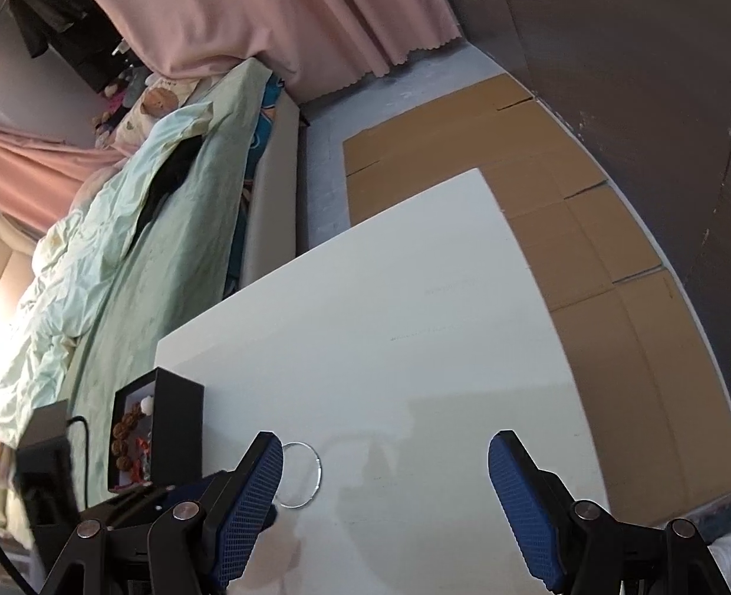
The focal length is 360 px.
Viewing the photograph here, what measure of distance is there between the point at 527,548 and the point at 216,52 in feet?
5.504

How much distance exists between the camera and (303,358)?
287 mm

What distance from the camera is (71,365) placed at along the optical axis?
2.312 feet

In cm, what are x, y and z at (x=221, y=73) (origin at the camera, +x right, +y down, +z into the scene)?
(-60.9, -96.8, 124.6)

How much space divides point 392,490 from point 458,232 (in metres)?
0.186

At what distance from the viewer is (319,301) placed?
308 millimetres

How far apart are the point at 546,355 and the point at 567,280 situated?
54.8cm

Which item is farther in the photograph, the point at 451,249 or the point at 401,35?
the point at 401,35

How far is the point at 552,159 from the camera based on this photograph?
0.797 metres

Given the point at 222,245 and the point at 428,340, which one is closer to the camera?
the point at 428,340

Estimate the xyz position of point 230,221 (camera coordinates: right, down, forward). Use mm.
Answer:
(-284, -165, 720)

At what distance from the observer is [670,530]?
51mm

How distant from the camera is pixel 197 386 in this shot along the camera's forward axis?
1.090 feet

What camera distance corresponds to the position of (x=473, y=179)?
0.280 meters

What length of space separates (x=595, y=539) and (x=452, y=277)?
0.206 meters

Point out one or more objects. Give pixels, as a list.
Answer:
- bangle (313, 472)

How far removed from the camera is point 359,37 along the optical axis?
1214 millimetres

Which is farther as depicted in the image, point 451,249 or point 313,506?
point 451,249
